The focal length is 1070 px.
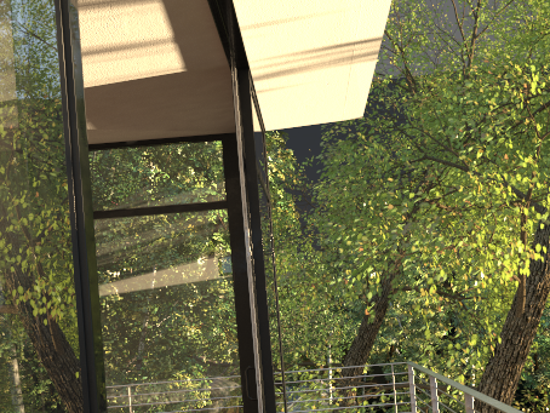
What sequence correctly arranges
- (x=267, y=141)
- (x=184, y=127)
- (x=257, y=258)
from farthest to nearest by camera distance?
(x=267, y=141), (x=184, y=127), (x=257, y=258)

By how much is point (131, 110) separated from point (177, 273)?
1.62 metres

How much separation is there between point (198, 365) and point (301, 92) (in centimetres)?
196

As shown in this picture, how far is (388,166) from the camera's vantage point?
1178 cm

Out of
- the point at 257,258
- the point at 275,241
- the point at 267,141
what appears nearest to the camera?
the point at 257,258

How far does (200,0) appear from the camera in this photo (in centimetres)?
426

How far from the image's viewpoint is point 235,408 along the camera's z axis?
705 centimetres

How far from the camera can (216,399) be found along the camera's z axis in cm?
706

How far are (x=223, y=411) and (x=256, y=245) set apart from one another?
2.09 meters

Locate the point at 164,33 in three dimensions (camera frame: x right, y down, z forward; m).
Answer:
(-0.46, -0.73, 4.58)

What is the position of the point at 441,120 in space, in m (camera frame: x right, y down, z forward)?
(1.90, -0.98, 12.19)

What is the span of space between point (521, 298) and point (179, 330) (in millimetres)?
4167

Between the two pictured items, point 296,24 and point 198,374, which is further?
point 198,374

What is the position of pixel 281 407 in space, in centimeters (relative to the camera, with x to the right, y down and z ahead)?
(4, 118, 622)

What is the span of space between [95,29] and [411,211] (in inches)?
335

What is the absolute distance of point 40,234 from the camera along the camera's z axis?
0.92 metres

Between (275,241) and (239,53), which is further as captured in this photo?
(275,241)

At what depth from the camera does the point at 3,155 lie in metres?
0.82

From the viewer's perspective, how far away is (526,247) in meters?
8.93

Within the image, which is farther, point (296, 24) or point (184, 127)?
point (184, 127)

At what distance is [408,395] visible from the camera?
42403mm

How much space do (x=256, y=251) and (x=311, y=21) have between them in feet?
3.82

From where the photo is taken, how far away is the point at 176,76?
5.36 metres
